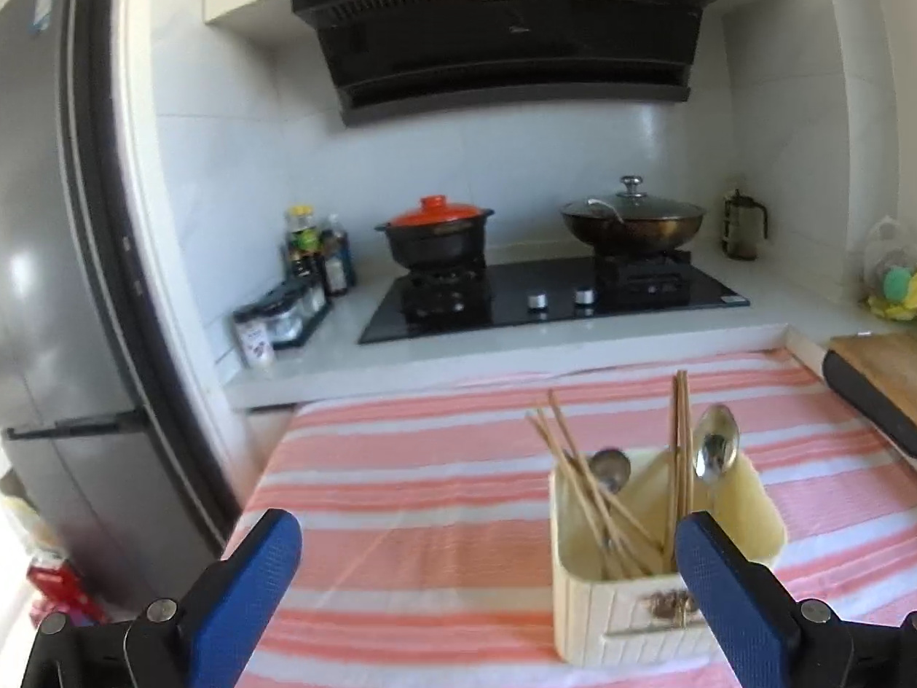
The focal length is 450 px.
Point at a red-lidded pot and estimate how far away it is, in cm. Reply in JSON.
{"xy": [438, 237], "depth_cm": 84.1}
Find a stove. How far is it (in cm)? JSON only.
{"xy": [479, 296], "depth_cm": 89.7}
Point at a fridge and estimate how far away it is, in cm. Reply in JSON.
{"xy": [103, 388], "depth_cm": 64.2}
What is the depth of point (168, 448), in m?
0.693
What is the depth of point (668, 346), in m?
0.694
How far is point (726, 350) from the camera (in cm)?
69.8
